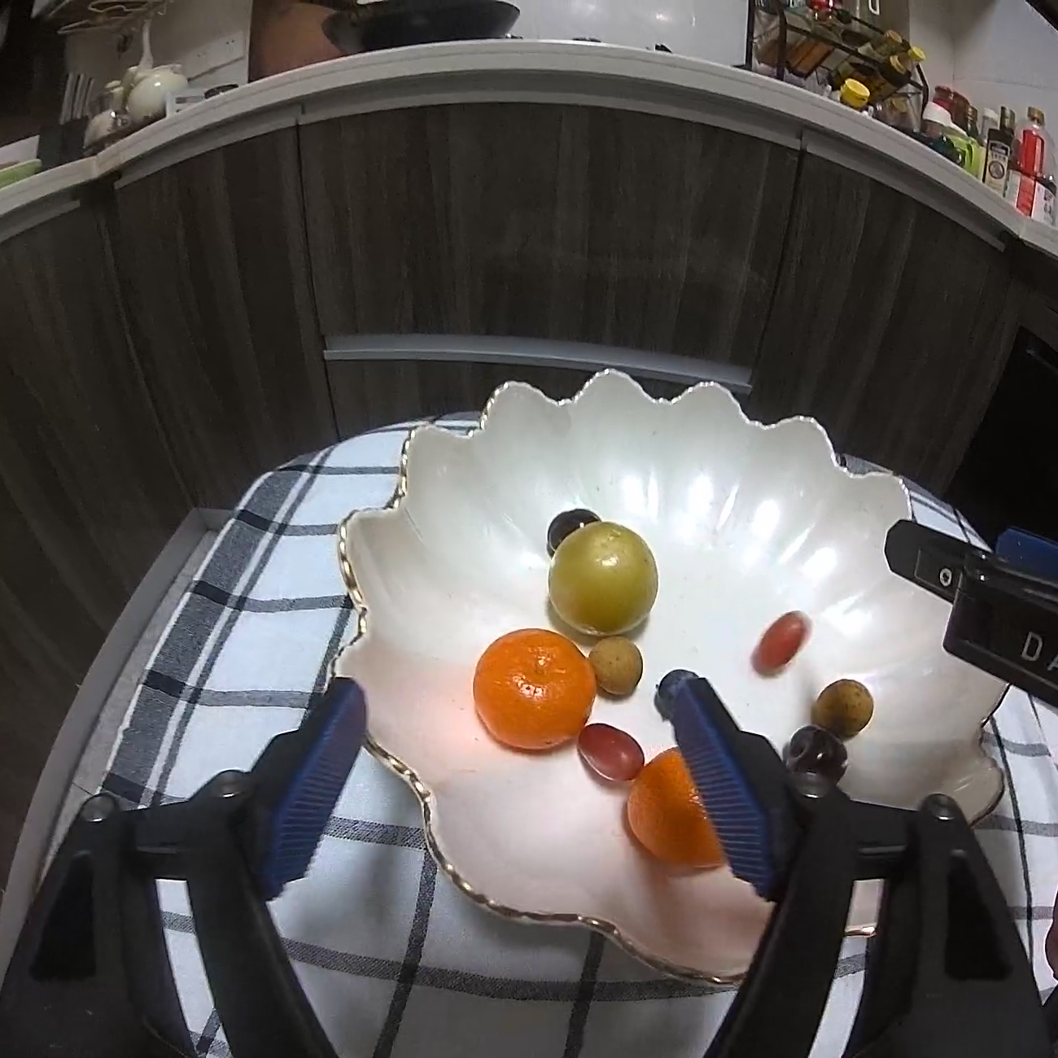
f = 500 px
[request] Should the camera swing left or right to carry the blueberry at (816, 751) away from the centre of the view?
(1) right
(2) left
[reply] (2) left
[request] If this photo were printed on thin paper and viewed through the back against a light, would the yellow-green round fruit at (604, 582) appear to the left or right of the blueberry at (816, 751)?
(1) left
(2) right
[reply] (2) right
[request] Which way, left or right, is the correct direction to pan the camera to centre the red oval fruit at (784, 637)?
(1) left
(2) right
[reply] (2) right
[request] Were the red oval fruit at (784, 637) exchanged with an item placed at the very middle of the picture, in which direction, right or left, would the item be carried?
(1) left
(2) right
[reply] (2) right
